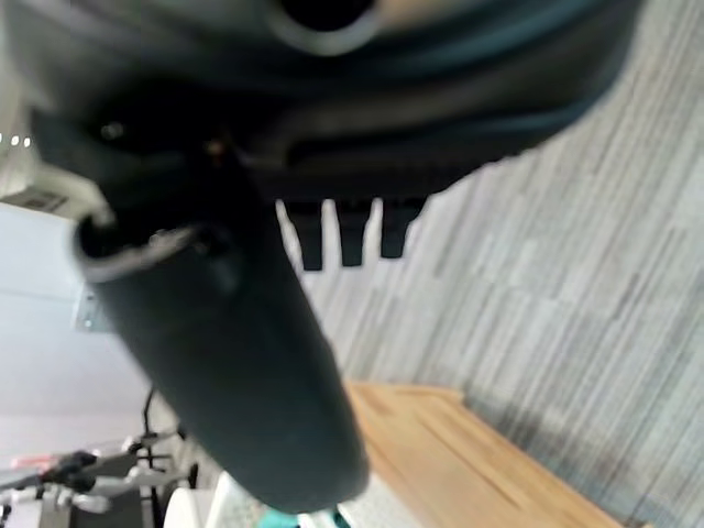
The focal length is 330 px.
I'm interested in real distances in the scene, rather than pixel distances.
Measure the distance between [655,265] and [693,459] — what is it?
341 millimetres

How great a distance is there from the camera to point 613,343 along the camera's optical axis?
0.67 meters

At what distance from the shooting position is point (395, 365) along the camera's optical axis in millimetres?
1134

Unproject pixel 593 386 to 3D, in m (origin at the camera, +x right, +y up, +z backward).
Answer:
(0.499, -0.229, -0.685)

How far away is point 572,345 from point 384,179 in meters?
0.83

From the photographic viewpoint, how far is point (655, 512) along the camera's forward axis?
0.58 metres

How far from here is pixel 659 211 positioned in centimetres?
63.8

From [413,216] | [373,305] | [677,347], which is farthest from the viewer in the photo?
[373,305]

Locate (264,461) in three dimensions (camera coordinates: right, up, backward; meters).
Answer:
(-0.017, -0.037, -0.066)

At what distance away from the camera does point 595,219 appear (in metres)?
0.72

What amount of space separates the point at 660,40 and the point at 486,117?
3.220 feet

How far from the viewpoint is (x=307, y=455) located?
7.0 centimetres

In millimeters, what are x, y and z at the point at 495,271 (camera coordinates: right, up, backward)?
(387, 11, -890)

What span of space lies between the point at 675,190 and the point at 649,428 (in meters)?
0.45

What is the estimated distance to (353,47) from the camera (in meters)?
0.04

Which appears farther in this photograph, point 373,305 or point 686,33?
point 373,305

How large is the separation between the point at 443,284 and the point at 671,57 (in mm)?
692

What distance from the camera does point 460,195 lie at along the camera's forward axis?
1017 millimetres

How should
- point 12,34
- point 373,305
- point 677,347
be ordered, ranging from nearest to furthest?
point 12,34
point 677,347
point 373,305

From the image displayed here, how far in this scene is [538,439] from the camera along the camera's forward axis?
29.62 inches

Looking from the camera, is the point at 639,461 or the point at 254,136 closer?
the point at 254,136

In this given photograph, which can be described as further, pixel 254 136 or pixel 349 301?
pixel 349 301
